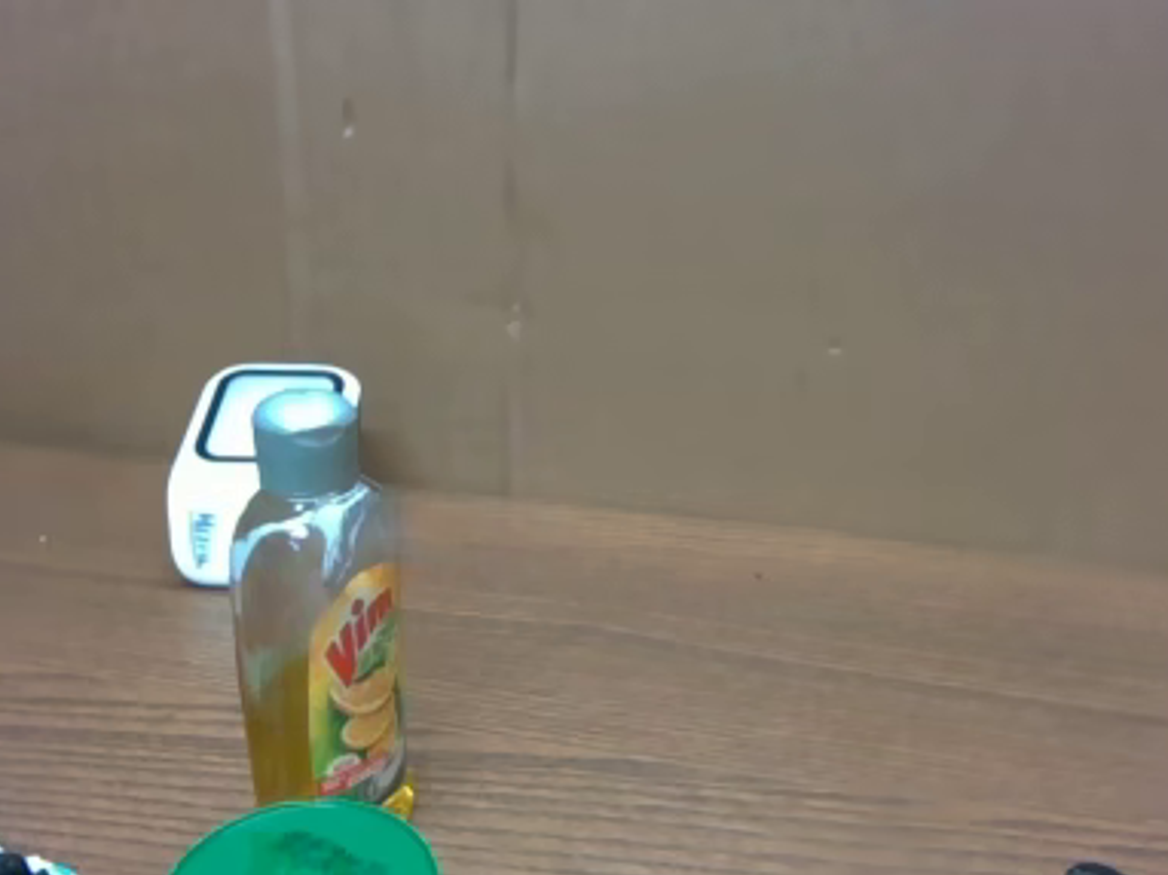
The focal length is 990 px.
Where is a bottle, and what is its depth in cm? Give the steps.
Pixel: (316, 570)
Edge pixels: (234, 610), (399, 599)
Apparent size = √((399 - 234)² + (610 - 599)²) = 165 px
Real size ≈ 5.1 cm
Distance from the camera = focal length × real size / apparent size = 990 × 5.1 / 165 = 30.6 cm
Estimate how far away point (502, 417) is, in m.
0.643
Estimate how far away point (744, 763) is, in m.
0.409
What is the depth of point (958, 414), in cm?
58.1
